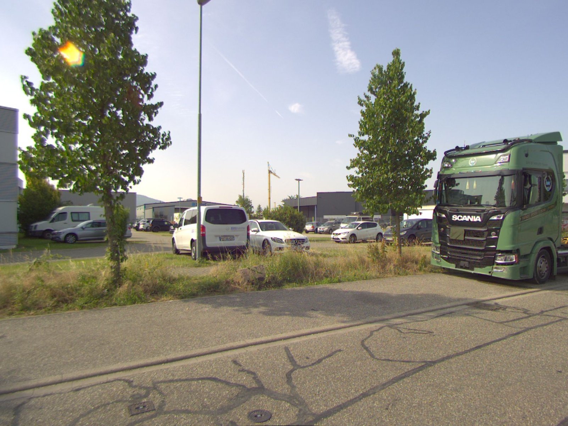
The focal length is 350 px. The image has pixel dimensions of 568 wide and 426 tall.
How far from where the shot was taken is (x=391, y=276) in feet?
29.6

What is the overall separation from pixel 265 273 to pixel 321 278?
4.94 feet

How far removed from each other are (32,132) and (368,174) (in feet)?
27.1

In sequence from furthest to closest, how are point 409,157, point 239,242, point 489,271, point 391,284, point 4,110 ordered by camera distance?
point 4,110
point 239,242
point 409,157
point 489,271
point 391,284

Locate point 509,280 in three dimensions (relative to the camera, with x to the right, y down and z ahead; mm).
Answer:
(5833, 1666, 8964)

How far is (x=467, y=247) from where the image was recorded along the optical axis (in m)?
9.27

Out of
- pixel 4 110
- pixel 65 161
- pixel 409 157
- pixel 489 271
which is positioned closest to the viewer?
pixel 65 161

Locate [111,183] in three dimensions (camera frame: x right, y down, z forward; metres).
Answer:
(-3.34, -0.55, 6.80)

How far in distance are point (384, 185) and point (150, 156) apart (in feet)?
21.9

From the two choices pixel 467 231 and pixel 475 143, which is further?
pixel 475 143

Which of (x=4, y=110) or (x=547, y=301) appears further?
(x=4, y=110)

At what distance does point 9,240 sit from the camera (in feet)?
57.8

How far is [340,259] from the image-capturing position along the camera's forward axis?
1048 cm

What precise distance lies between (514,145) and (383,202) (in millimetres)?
3428

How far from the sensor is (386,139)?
9.88m

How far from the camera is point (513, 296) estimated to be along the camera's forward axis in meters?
7.40

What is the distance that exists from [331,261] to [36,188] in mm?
29331

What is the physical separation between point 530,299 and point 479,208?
2.61m

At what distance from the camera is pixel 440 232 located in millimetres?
9951

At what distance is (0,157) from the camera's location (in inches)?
687

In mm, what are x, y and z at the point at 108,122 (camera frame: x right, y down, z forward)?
(-3531, -1750, 7055)

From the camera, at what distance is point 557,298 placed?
707 cm

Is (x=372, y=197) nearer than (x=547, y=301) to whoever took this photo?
No
